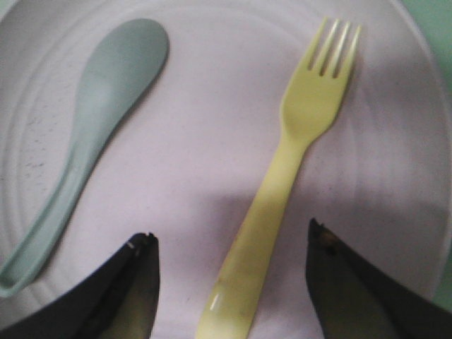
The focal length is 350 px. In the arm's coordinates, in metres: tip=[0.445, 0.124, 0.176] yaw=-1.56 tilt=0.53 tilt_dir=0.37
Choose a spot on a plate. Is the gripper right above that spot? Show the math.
Plate: pixel (178, 176)
Going straight down, the gripper lands at: (251, 243)
Gap right in the picture ~ -0.038 m
Gap up in the picture ~ 0.033 m
Picture right, in the arm's axes = (cos(yaw), sin(yaw)) = (cos(-1.56), sin(-1.56)) = (0.011, -1.000)
Picture up, in the arm's axes = (-sin(yaw), cos(yaw)) = (1.000, 0.011)
Move = gap right * picture right + gap up * picture up = -0.038 * (0.011, -1.000) + 0.033 * (1.000, 0.011) = (0.033, 0.038) m
New position = tip + move = (0.445, 0.124) + (0.033, 0.038) = (0.478, 0.162) m
Length of the move = sqrt(0.033**2 + 0.038**2) = 0.050 m
Lined up (within 0.02 m)? 0.050 >= 0.02, so no
